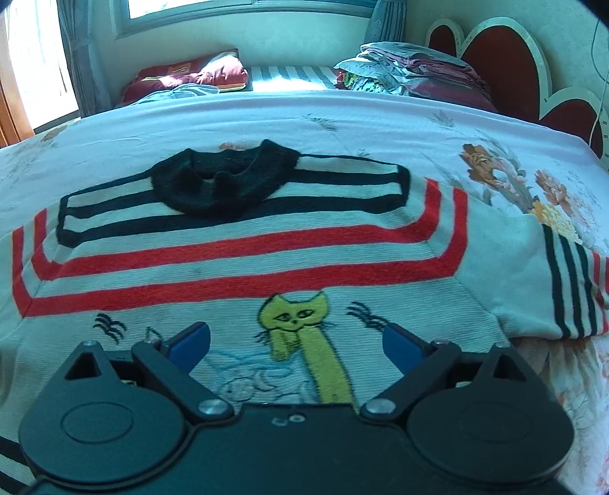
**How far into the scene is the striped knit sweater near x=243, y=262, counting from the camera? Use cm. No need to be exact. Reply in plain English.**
Looking through the camera, the striped knit sweater near x=243, y=262 is about 22 centimeters away.

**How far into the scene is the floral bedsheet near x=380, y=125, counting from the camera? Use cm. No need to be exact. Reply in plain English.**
Looking through the camera, the floral bedsheet near x=380, y=125 is about 37 centimeters away.

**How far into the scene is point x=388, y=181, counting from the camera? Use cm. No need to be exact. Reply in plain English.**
Looking through the camera, point x=388, y=181 is about 28 centimeters away.

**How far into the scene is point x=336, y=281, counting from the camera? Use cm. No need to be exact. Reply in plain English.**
Looking through the camera, point x=336, y=281 is about 21 centimeters away.

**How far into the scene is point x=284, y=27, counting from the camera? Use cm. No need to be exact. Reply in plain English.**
Looking through the camera, point x=284, y=27 is about 130 centimeters away.

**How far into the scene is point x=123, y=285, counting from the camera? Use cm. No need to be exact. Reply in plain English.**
Looking through the camera, point x=123, y=285 is about 20 centimeters away.

